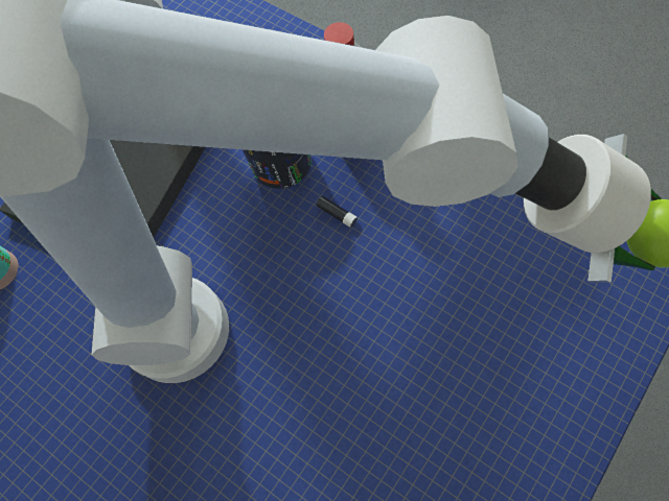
What distance separates the battery located at <337, 211> from the camera?
A: 18.4 centimeters
B: 35.6 centimeters
C: 69.1 centimeters
=> C
Is the gap between the camera and the surface at <180, 297> smaller than 36 centimeters?
A: No
B: Yes
=> A
What's the range from the camera to the surface at <562, 498>?
A: 25.5 centimeters
B: 122.6 centimeters
C: 55.9 centimeters
D: 269.0 centimeters
=> C
Am I right that the surface at <353, 187> is closer to the camera than the surface at <184, 32>, or not?
A: No
B: Yes
=> A
